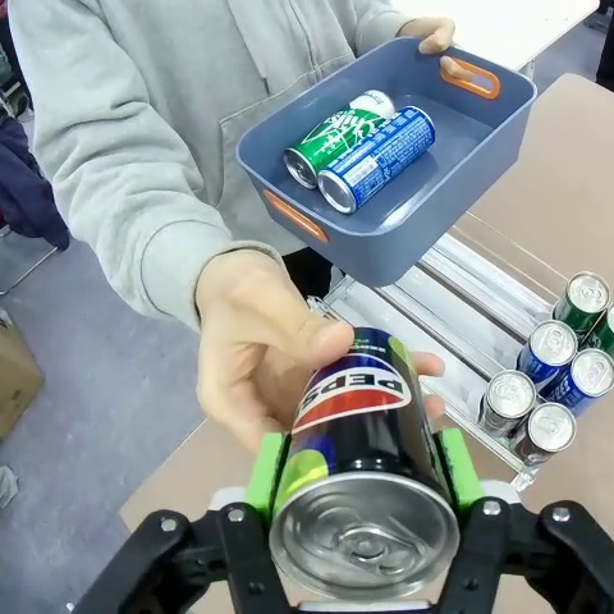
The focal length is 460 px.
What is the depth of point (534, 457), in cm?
46.9
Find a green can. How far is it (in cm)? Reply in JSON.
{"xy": [334, 134], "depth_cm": 45.0}
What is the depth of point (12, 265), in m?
2.02
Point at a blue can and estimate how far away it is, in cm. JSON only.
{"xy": [376, 157], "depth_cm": 43.4}
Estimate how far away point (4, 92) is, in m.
2.82
